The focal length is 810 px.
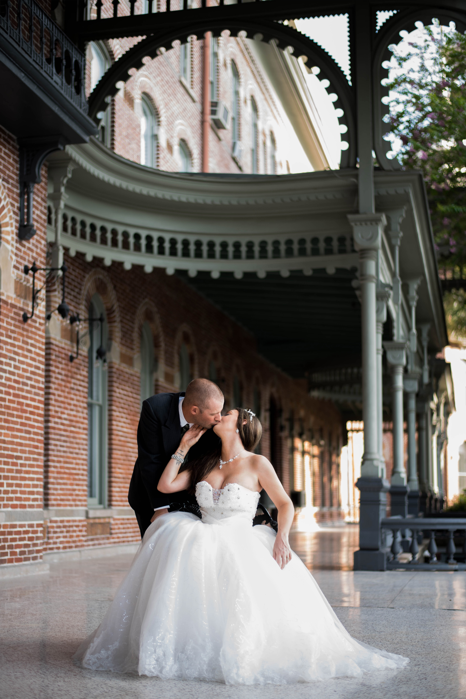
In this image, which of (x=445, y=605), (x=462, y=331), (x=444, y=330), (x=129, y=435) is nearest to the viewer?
(x=445, y=605)

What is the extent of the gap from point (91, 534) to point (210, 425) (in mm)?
8514

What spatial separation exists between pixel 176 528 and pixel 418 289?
12769mm

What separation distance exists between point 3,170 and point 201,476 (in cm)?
568

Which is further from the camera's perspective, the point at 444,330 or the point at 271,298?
the point at 444,330

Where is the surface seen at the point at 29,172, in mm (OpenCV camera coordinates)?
(-2337, -2038, 9328)

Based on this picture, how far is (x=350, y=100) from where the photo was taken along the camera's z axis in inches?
417

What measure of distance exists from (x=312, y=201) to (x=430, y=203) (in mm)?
8955

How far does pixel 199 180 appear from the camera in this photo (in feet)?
36.8

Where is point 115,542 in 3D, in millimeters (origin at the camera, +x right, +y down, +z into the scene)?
(-1919, 3138, 13211)

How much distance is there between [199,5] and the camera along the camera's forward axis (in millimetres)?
21172

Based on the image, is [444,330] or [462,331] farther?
[462,331]

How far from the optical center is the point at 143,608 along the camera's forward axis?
4.27 m

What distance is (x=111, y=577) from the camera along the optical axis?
912 cm

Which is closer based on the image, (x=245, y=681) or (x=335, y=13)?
(x=245, y=681)

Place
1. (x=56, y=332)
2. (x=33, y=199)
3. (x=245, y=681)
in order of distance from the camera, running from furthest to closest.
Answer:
1. (x=56, y=332)
2. (x=33, y=199)
3. (x=245, y=681)

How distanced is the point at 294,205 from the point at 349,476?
29.6 metres

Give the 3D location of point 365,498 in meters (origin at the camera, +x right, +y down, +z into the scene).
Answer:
(1.68, 1.89, 10.32)

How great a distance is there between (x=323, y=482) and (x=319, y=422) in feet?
8.78

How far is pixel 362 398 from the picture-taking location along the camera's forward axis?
16797 mm

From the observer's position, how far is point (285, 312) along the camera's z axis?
17.0m

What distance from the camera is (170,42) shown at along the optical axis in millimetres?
10820

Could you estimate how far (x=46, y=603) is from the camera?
22.5 feet
